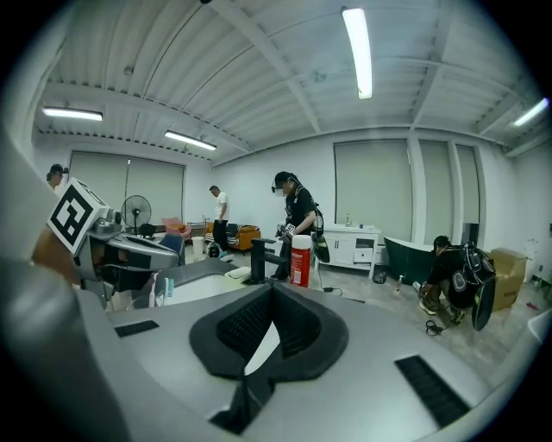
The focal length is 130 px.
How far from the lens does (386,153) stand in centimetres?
194.1

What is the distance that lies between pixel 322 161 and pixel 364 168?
885 millimetres

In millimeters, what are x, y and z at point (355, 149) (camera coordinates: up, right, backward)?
(1446, 1698, -2259)

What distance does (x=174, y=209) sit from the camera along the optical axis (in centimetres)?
353.1

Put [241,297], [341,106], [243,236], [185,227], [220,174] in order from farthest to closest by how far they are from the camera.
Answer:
[220,174] → [185,227] → [243,236] → [341,106] → [241,297]

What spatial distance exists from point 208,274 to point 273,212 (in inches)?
105.76

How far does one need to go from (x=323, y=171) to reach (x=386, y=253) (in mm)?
2006

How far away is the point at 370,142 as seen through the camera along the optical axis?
2.088 meters

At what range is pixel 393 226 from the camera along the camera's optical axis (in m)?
1.975

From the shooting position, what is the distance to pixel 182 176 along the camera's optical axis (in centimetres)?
362.5

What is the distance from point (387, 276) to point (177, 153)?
6021 millimetres

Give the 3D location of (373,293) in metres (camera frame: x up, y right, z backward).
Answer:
(-0.989, 1.342, -1.360)

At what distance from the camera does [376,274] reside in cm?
165.6

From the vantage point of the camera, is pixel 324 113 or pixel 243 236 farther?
pixel 243 236

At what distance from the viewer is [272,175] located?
10.398 feet

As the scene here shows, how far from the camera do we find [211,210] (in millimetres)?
4481

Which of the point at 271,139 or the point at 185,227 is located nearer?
the point at 271,139

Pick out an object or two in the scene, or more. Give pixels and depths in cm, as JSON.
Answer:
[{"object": "teal toothbrush", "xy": [169, 287], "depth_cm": 17.6}, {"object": "black faucet", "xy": [256, 262], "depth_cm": 49.4}]
